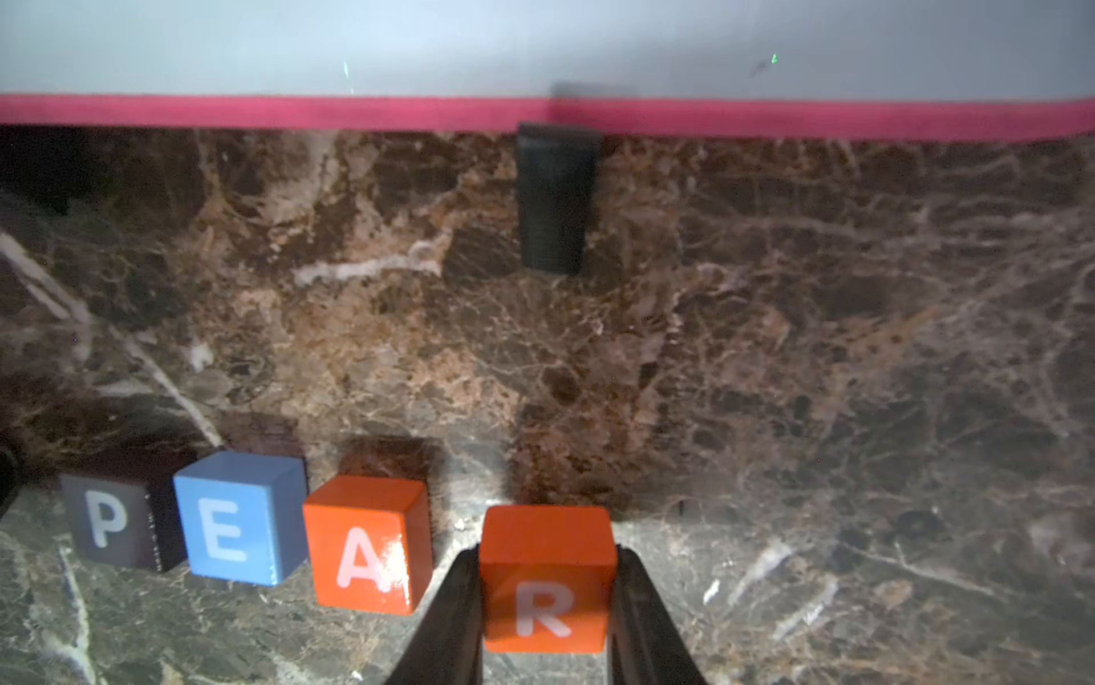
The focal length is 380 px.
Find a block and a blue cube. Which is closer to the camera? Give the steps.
Block: at (545, 548), depth ≈ 8.4 cm
Blue cube: at (241, 493), depth ≈ 10.6 cm
Compare the depths: 8.4 < 10.6
Closer to the camera: block
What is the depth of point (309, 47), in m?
0.065
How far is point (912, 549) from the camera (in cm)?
9.9
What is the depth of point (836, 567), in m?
0.103
